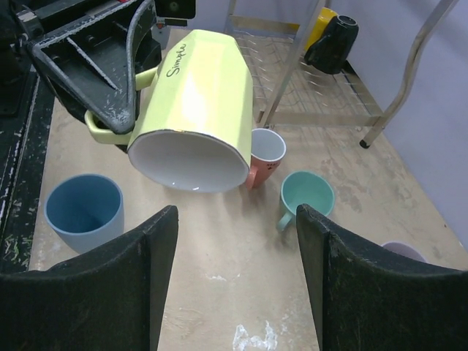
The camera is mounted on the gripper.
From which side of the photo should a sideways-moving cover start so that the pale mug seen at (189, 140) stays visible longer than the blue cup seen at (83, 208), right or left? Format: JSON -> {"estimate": "left"}
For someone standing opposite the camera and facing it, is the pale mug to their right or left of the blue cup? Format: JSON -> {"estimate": "left"}
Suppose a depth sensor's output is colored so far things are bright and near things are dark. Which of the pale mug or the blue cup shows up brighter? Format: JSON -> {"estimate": "the blue cup"}
